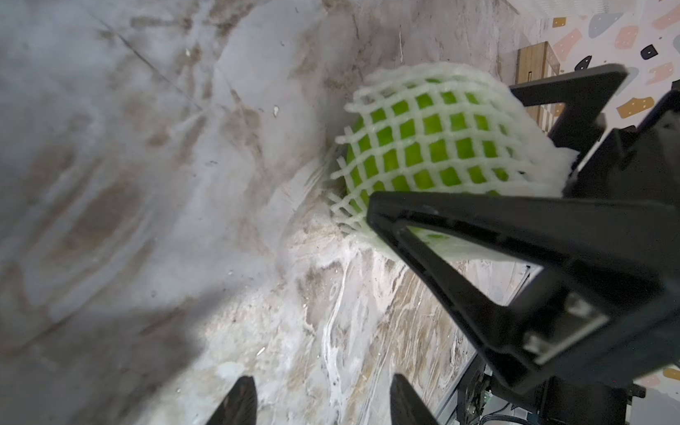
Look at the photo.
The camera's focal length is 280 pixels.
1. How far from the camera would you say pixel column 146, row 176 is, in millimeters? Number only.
84
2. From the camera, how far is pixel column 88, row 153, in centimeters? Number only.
7.4
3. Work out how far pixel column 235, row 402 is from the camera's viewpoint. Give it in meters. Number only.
0.074
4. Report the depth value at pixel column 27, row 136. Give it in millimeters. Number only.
65
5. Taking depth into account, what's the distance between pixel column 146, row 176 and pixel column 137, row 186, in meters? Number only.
0.004
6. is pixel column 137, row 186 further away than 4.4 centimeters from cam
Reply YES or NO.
YES
